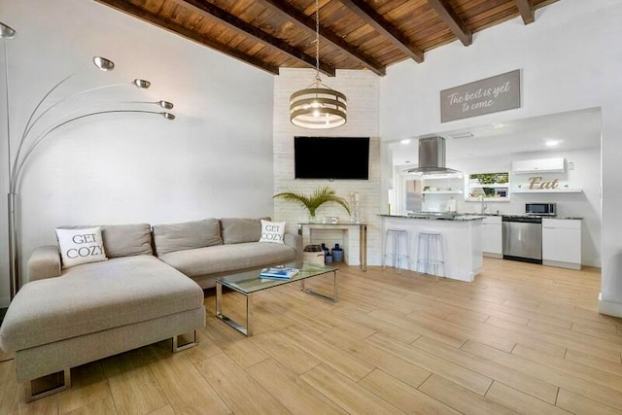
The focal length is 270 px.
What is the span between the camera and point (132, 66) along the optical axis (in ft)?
11.4

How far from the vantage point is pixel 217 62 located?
13.8ft

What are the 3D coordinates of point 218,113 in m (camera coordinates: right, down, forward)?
(-1.45, -1.47, 4.22)

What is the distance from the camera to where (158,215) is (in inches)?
146

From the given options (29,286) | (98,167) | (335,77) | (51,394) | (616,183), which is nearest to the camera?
(51,394)

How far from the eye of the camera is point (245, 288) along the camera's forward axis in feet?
7.80

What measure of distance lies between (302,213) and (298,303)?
2.08m

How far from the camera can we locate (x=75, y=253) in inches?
107

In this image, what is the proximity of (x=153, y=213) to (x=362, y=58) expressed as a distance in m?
3.83

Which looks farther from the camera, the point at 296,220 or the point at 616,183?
the point at 296,220

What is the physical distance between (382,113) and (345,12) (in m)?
1.80

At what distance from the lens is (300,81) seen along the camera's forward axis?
15.6 ft

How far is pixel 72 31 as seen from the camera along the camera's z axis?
308 centimetres

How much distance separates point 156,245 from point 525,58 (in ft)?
16.6

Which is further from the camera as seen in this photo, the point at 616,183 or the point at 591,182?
the point at 591,182

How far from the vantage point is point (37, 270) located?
7.30 feet

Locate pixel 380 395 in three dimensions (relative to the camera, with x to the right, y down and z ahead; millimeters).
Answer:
(416, 1124, 1619)

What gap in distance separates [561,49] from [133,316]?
16.0ft

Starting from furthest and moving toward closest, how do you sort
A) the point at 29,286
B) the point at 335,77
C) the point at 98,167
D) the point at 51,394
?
the point at 335,77 > the point at 98,167 > the point at 29,286 > the point at 51,394

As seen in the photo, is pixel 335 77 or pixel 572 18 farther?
pixel 335 77

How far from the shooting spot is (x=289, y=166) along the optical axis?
484 centimetres

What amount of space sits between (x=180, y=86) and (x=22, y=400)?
3.66 metres

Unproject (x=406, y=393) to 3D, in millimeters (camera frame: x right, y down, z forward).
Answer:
(579, 1123, 1635)
